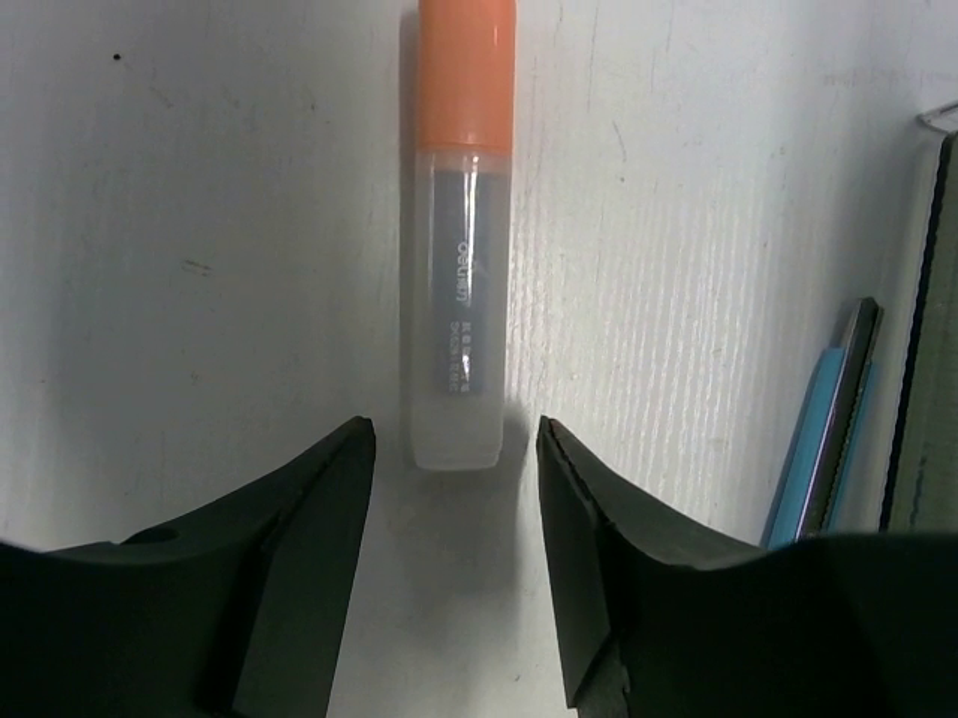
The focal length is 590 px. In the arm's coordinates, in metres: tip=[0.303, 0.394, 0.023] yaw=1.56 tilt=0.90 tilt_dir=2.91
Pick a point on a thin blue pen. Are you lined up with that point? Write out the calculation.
Thin blue pen: at (816, 434)
Spot straight below the gripper: (454, 432)
Offset right in the picture ≈ 0.113 m
Offset up in the picture ≈ -0.003 m
Picture right, in the arm's axes = (cos(yaw), sin(yaw)) = (cos(1.56), sin(1.56)) = (0.011, 1.000)
Picture up, in the arm's axes = (-sin(yaw), cos(yaw)) = (-1.000, 0.011)
Move = offset right × picture right + offset up × picture up = 0.113 × (0.011, 1.000) + (-0.003) × (-1.000, 0.011) = (0.004, 0.113) m
Target = tip + move = (0.303, 0.394) + (0.004, 0.113) = (0.307, 0.507) m
Length of the move = √(0.004² + 0.113²) = 0.113 m
Lined up (within 0.02 m)? 0.113 ≥ 0.02, so no
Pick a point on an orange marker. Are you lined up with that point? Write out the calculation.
Orange marker: at (461, 299)
Spot straight below the gripper: (454, 432)
Offset right in the picture ≈ 0.001 m
Offset up in the picture ≈ 0.034 m
Picture right, in the arm's axes = (cos(yaw), sin(yaw)) = (cos(1.56), sin(1.56)) = (0.011, 1.000)
Picture up, in the arm's axes = (-sin(yaw), cos(yaw)) = (-1.000, 0.011)
Move = offset right × picture right + offset up × picture up = 0.001 × (0.011, 1.000) + 0.034 × (-1.000, 0.011) = (-0.034, 0.001) m
Target = tip + move = (0.303, 0.394) + (-0.034, 0.001) = (0.269, 0.395) m
Length of the move = √((-0.034)² + 0.001²) = 0.034 m
Lined up (within 0.02 m)? 0.034 ≥ 0.02, so no
